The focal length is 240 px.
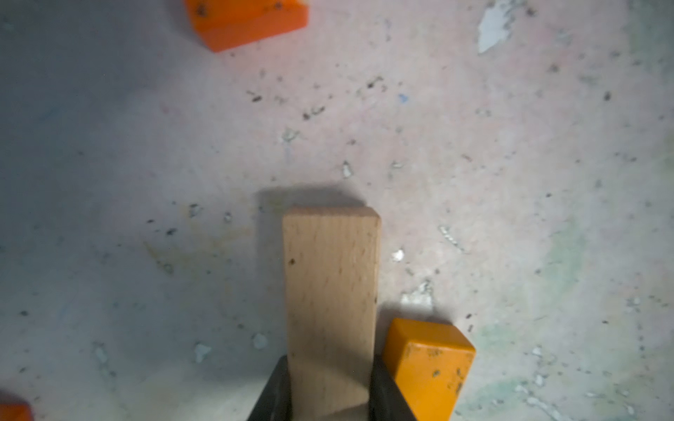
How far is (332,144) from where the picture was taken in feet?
0.249

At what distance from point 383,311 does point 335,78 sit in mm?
79

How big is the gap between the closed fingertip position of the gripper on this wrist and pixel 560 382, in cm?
11.2

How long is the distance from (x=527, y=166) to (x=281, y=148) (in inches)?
3.36

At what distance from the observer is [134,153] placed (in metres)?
0.071

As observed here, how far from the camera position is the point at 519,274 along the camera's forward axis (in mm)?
94

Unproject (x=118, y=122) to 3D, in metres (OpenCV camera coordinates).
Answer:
(-0.061, -0.028, 0.069)

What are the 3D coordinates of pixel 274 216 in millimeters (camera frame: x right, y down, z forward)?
(-19, -2, 80)

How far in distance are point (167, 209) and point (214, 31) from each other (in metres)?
0.050

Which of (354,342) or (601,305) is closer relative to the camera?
(354,342)

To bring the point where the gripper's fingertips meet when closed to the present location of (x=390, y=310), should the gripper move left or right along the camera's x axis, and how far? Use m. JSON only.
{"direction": "right", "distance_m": 0.024}

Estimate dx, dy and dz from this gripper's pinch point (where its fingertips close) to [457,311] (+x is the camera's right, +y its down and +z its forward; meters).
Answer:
(0.052, -0.017, 0.000)

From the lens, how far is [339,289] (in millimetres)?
73

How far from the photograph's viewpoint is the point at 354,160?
0.255 feet

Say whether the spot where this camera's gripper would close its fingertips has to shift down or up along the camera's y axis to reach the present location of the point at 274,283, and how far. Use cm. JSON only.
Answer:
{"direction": "up", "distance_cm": 3.0}

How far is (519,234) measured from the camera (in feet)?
0.294

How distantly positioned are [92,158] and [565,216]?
16.2cm

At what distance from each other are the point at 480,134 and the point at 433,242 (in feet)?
0.123

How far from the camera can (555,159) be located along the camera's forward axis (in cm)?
8.3

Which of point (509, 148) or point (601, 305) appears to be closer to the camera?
point (509, 148)

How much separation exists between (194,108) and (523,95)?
0.104 metres

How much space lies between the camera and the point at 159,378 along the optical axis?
92mm

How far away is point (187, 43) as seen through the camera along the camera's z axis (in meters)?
0.065

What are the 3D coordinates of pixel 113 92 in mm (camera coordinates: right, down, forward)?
(-61, -35, 67)
